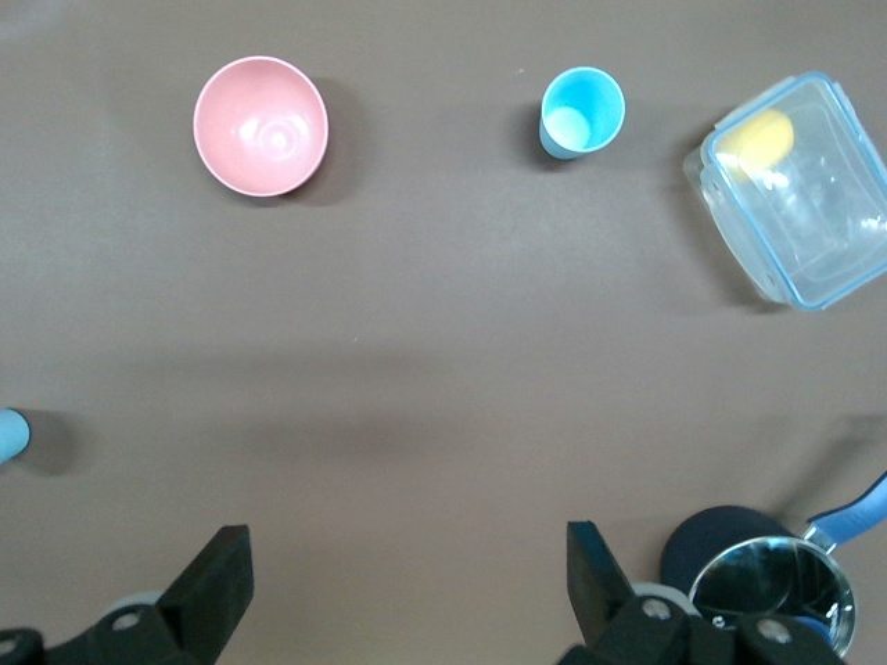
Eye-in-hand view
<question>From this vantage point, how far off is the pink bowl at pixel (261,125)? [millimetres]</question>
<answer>approx. 577 millimetres</answer>
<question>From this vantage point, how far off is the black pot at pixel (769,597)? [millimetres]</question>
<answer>approx. 588 millimetres</answer>
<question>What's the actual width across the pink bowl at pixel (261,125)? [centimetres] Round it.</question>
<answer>approx. 14 centimetres</answer>
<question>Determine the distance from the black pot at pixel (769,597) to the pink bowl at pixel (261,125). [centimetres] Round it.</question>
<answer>approx. 76 centimetres</answer>
